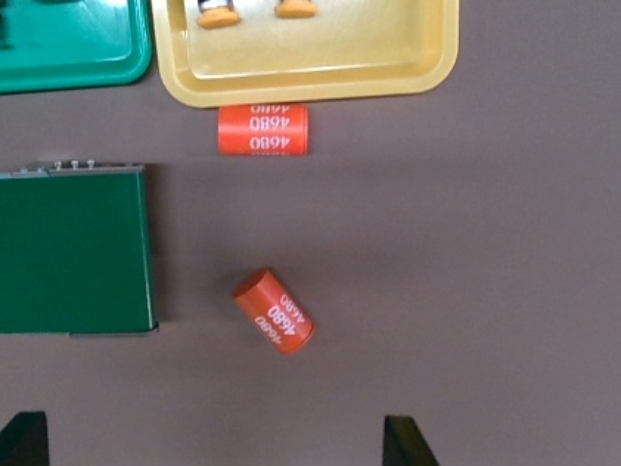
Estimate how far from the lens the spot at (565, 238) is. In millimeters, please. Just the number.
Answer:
599
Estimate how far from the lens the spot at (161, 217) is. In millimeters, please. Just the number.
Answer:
566
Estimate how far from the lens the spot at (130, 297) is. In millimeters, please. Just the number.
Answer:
514
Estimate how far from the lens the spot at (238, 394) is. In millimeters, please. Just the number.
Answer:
629
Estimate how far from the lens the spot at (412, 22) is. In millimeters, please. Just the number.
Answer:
529
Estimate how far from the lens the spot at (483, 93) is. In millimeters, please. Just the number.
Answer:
551
